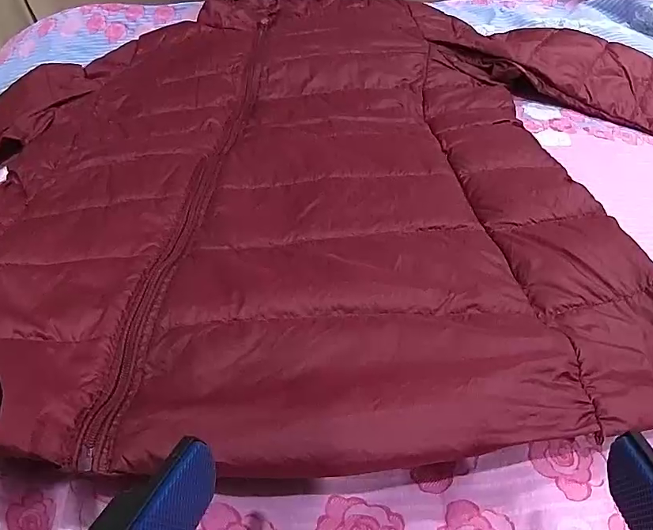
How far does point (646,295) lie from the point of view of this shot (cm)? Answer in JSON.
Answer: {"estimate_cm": 22.0}
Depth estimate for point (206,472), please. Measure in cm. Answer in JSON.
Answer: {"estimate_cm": 10.6}
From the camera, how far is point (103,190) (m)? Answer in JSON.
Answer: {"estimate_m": 0.349}
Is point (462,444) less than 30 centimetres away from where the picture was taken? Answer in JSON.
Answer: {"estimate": true}
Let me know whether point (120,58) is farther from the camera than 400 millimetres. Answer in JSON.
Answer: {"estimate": true}
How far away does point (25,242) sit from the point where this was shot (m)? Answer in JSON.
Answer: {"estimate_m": 0.308}
